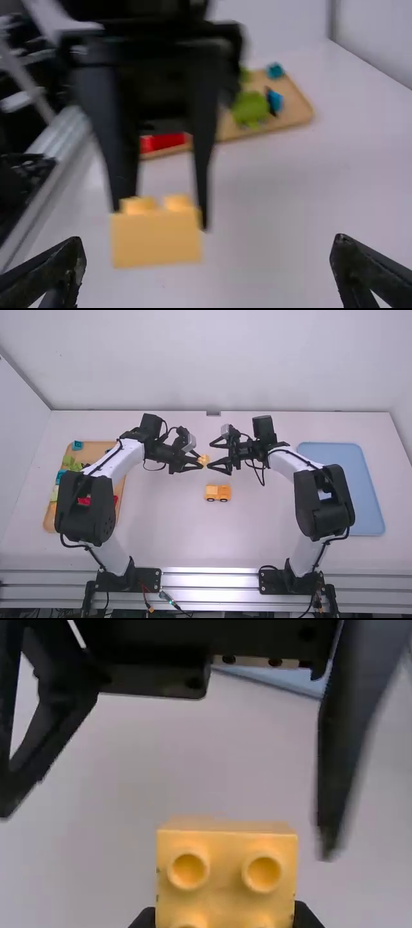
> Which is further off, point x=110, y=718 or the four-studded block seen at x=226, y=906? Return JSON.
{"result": "point x=110, y=718"}
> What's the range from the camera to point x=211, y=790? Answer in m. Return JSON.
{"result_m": 0.352}
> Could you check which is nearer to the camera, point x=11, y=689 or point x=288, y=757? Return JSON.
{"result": "point x=11, y=689"}
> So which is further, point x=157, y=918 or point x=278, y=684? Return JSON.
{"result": "point x=278, y=684"}
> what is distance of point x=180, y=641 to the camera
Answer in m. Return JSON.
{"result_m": 0.143}
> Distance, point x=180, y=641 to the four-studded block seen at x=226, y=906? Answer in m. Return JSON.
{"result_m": 0.103}
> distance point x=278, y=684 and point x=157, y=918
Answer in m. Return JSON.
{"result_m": 0.440}
